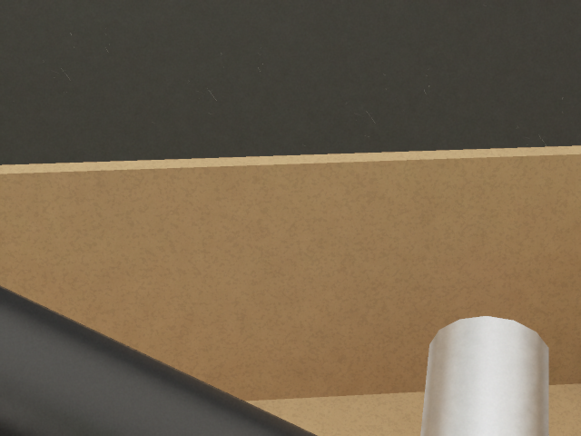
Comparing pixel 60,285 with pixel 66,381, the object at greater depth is pixel 60,285.
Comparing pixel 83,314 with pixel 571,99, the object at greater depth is pixel 571,99.
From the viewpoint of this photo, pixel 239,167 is 10 inches away.
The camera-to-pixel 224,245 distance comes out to 10 inches.
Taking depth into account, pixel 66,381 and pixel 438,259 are 5 inches apart.
